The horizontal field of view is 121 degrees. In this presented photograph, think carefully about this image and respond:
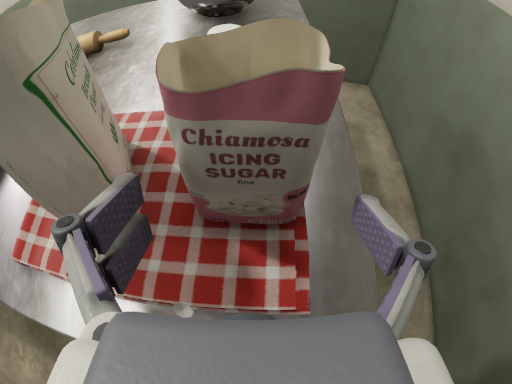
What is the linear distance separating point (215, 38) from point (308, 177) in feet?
0.349

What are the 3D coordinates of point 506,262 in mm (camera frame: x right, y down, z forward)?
(902, 254, 503)

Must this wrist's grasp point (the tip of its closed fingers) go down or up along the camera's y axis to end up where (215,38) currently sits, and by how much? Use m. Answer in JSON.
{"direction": "up", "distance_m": 0.105}

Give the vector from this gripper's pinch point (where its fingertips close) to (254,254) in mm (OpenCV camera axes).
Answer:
(2, 43, 66)

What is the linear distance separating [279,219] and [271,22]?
0.477ft

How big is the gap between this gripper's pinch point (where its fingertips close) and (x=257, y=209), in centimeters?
4.9

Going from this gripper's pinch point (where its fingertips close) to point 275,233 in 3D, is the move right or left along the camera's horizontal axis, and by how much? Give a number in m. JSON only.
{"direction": "right", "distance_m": 0.021}

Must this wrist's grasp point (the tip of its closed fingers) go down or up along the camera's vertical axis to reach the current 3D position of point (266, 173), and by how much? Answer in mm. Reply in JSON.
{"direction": "up", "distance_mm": 20}

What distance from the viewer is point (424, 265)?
0.258 feet

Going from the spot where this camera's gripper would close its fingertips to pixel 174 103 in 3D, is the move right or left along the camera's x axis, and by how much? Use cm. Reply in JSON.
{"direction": "left", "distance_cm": 3.3}

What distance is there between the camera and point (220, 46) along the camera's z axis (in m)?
0.132

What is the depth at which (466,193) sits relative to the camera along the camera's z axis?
76.6cm

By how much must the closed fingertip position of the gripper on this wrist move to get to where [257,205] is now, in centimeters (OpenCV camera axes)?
(0.5, 0.0, 4.3)

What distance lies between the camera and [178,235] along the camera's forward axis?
0.674 ft

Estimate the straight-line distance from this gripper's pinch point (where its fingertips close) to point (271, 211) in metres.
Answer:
0.054

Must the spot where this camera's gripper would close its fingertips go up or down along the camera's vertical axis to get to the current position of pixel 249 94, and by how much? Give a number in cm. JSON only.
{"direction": "up", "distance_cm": 5.1}

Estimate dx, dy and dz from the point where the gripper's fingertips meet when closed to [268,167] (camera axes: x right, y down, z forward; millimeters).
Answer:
(11, -23, 3)

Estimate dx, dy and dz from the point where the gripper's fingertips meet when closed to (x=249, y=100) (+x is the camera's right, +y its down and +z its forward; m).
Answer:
(0.001, -0.049, -0.033)

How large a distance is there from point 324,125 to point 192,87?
99 millimetres

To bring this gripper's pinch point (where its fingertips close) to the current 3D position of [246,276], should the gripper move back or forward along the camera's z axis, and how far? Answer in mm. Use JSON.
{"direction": "forward", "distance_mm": 56}
